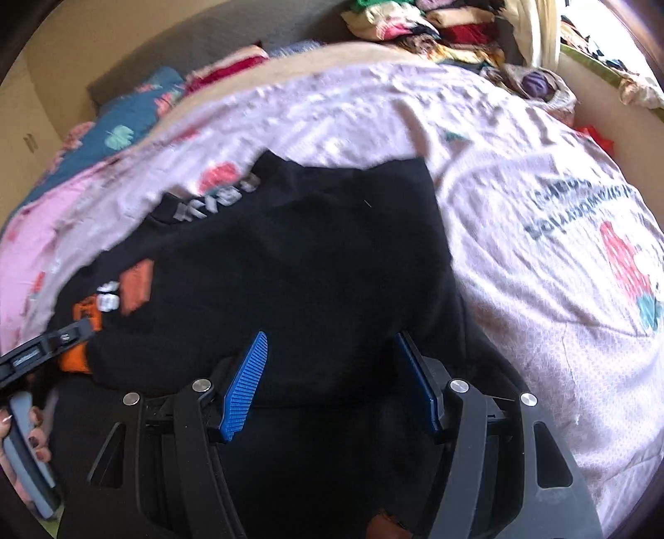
When you look at this photo, can you tell me which of the two, the point at (x=336, y=367) or the point at (x=539, y=206), is positioned farther away from the camera that took it? Reply in plain English.
Answer: The point at (x=539, y=206) is more distant.
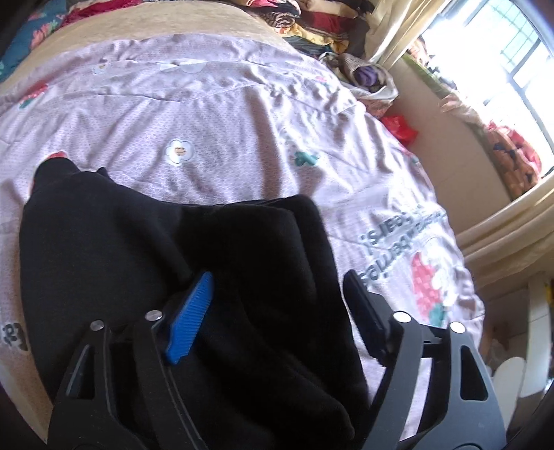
When you look at this photo, can you tell me which of the two, the point at (x=232, y=98) or the point at (x=171, y=324), is positioned farther away from the camera that took it? Reply in plain English.
Answer: The point at (x=232, y=98) is more distant.
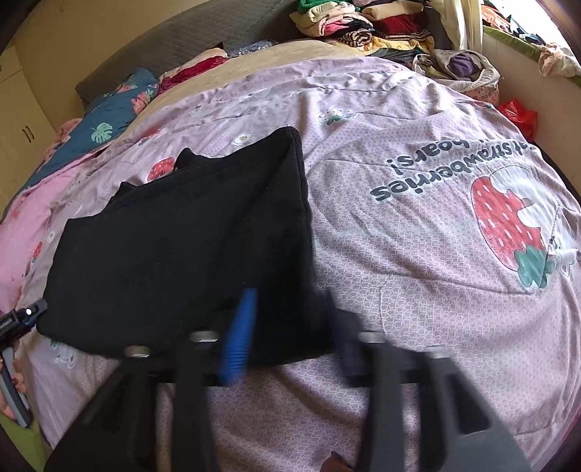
When you look at this photo, can you tell me which of the two, the point at (x=392, y=59) or the point at (x=111, y=249), is positioned farther away from the camera that took it? Reply in plain English.
Answer: The point at (x=392, y=59) is more distant.
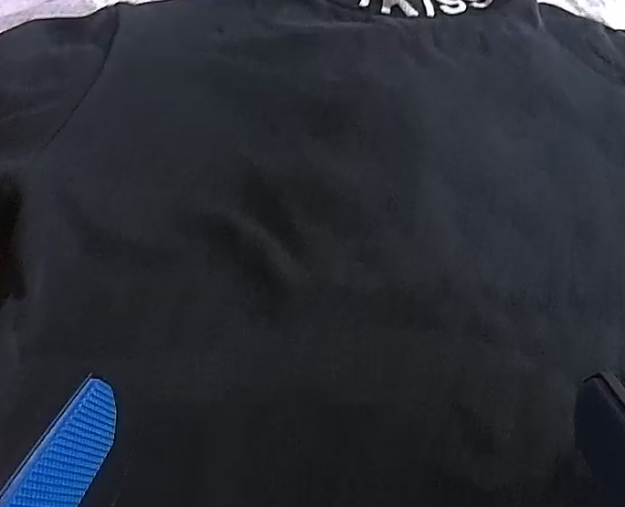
When you look at this photo, can you tell me which of the two, the point at (x=248, y=43) or the point at (x=522, y=1), is positioned farther away from the camera that took it? Reply in plain English.
Answer: The point at (x=522, y=1) is more distant.
